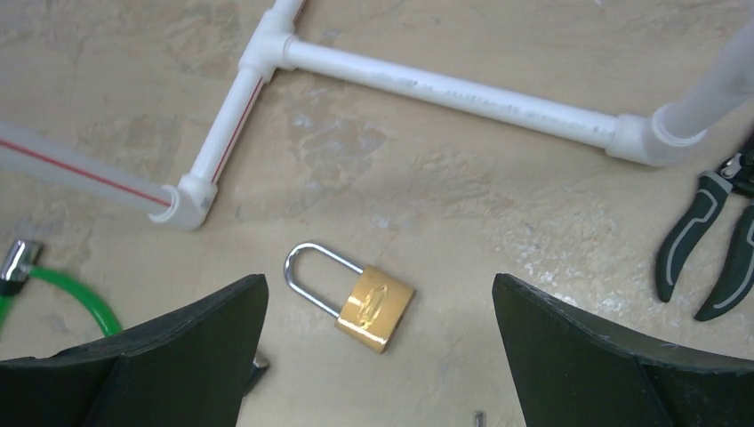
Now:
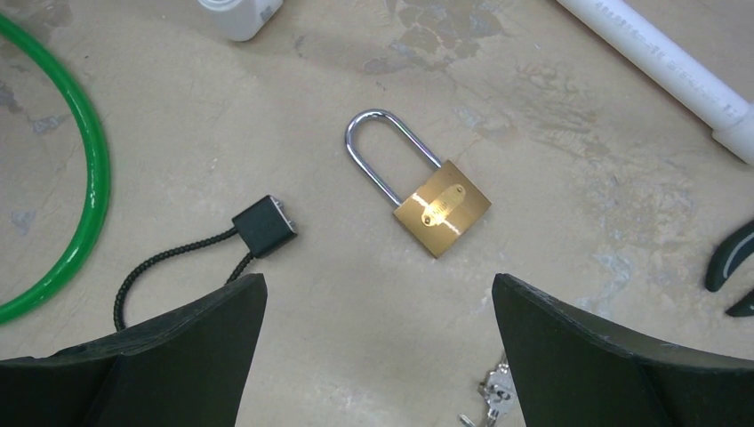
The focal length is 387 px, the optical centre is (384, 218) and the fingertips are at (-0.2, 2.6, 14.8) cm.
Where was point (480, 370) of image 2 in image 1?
out of view
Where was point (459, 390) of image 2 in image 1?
out of view
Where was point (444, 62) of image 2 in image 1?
[348, 183]
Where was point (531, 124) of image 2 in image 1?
[434, 205]
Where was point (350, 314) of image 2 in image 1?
[326, 424]
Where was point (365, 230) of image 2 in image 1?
[320, 344]
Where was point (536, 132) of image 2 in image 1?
[441, 210]
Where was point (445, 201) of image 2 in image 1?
[372, 302]
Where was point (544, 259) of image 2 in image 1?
[485, 322]
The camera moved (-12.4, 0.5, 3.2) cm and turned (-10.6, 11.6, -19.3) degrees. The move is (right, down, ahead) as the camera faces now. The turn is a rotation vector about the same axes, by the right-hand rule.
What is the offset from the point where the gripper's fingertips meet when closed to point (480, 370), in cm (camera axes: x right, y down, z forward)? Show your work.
Same point in image 1: out of view, so can't triangulate
Estimated depth ~ 27.6 cm
Right of the camera = (x - centre x) * depth / focal length = (480 - 384) * 27.6 / 387 = 6.8 cm
Down from the camera = (y - centre y) * depth / focal length = (370 - 218) * 27.6 / 387 = 10.8 cm
From the fingertips = (right, down, depth) - fingertips = (6.8, 10.8, 27.6) - (-0.2, 2.6, 14.8) = (7.0, 8.2, 12.8) cm
Would closing now pinch that exact spot? no
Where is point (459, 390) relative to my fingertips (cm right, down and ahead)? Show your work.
Same point in image 1: out of view, so can't triangulate
Estimated depth ~ 27.3 cm
Right of the camera = (x - centre x) * depth / focal length = (459 - 384) * 27.3 / 387 = 5.3 cm
Down from the camera = (y - centre y) * depth / focal length = (390 - 218) * 27.3 / 387 = 12.1 cm
From the fingertips = (right, down, depth) - fingertips = (5.3, 12.1, 27.3) - (-0.2, 2.6, 14.8) = (5.5, 9.5, 12.5) cm
Would closing now pinch that exact spot? no
